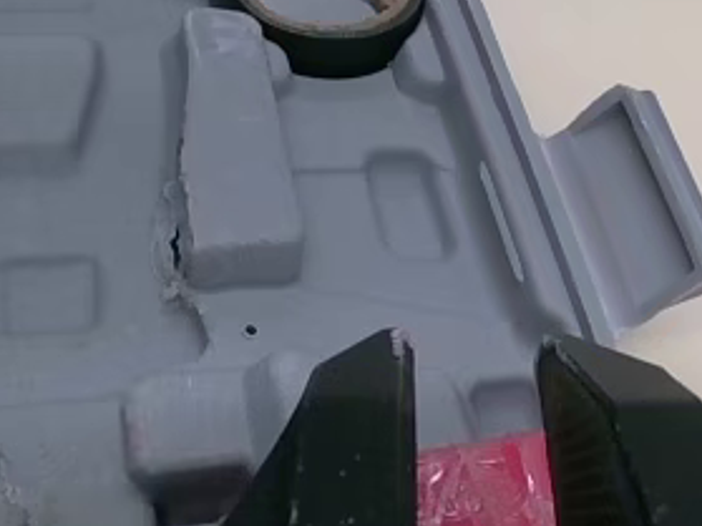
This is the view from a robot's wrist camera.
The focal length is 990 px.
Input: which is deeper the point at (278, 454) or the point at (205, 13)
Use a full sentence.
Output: Of the point at (278, 454) and the point at (205, 13), the more remote from the camera is the point at (205, 13).
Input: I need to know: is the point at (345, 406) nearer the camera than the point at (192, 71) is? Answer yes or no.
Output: yes
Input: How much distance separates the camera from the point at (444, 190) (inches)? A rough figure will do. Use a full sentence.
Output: Measured from the camera, the point at (444, 190) is 7 inches away.
